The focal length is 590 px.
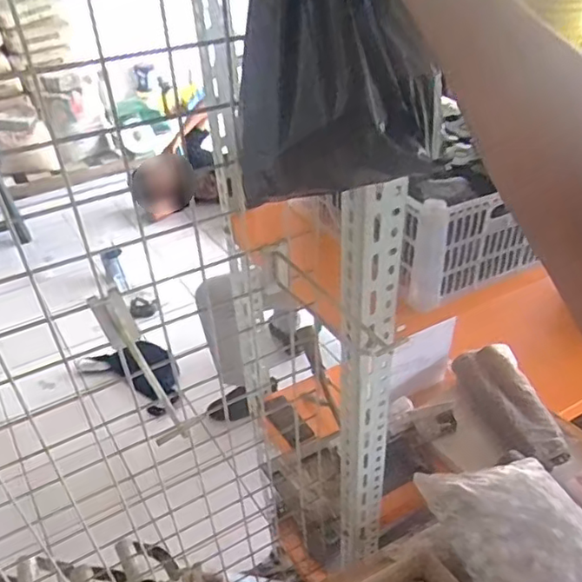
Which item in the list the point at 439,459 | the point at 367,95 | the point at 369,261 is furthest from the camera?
the point at 439,459

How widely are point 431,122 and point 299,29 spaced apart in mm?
116

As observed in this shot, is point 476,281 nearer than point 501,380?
Yes

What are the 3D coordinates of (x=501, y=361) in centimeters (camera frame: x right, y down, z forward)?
(43.1, 14.7, 117.6)

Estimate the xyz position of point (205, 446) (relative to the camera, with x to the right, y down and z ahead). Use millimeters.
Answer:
(-298, 546, 2017)

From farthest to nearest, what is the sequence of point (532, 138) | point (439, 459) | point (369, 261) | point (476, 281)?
point (439, 459) → point (476, 281) → point (369, 261) → point (532, 138)

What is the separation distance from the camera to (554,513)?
77.3cm

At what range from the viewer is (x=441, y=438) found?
1.103 meters

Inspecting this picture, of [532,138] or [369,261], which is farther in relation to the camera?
[369,261]

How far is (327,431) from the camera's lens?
3.933ft

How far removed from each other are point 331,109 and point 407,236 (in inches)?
13.21

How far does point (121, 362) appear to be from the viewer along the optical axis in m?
2.375

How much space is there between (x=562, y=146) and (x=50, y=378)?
226.6 cm

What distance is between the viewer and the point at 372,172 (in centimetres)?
45.7

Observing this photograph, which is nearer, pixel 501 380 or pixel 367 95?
pixel 367 95

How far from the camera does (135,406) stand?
7.556 feet

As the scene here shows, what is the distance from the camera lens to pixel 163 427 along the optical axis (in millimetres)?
2124

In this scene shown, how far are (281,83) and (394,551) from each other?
694 mm

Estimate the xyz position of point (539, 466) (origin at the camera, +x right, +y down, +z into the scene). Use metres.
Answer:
(0.378, 0.269, 0.853)

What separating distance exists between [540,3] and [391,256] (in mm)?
578

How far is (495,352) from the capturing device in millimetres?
1200

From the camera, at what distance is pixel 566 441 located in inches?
40.93

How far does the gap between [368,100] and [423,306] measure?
393 millimetres
